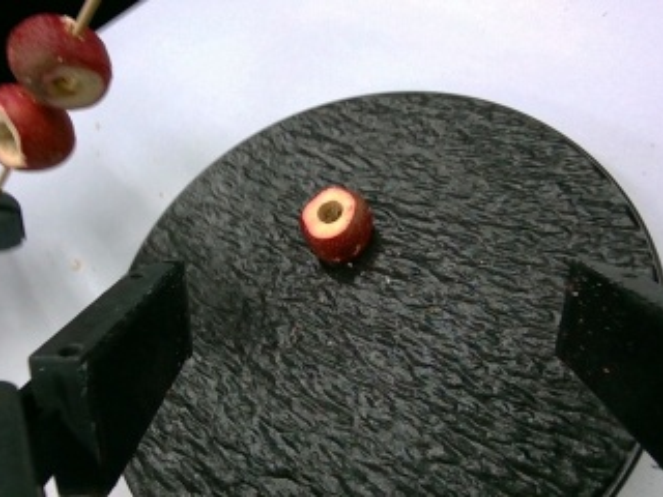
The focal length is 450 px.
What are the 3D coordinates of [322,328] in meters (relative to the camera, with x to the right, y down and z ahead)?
(-0.004, 0.032, 0.180)

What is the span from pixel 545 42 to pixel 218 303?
221 mm

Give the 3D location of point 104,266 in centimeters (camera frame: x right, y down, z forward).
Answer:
(-12.6, 1.0, 25.0)

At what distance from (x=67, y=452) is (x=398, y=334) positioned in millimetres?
123

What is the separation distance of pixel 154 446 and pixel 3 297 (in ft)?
0.55

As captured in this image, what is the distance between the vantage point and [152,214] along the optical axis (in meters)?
0.26

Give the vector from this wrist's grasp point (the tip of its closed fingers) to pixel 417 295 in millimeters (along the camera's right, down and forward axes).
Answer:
(24, 12, 63)

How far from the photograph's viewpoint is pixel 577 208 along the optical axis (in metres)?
0.16

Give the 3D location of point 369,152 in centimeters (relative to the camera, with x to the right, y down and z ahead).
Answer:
(1.9, -4.6, 21.7)

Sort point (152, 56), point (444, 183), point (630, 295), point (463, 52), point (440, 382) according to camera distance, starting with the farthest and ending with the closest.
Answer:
point (152, 56), point (463, 52), point (444, 183), point (440, 382), point (630, 295)

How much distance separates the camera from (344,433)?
0.15 meters

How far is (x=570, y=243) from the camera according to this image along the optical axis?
0.16 m

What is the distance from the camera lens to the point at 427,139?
0.685 feet

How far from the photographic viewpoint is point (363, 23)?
1.010ft

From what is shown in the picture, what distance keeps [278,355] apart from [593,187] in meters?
0.14

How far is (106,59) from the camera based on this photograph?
0.16 m

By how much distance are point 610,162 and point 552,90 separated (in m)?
0.05

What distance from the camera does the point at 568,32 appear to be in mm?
245

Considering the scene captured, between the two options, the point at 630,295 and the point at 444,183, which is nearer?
the point at 630,295

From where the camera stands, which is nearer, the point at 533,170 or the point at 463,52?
the point at 533,170

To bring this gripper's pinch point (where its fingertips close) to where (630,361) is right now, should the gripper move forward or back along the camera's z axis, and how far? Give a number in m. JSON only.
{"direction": "back", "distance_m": 0.035}

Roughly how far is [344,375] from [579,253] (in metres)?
0.09

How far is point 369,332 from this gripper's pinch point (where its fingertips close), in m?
0.07

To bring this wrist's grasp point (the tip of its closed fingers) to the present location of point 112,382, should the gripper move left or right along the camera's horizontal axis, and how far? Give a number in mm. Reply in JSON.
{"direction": "left", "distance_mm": 42}

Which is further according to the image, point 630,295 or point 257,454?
point 257,454

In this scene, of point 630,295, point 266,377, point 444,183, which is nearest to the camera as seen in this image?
point 630,295

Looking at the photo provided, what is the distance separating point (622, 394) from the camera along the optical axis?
7.9 cm
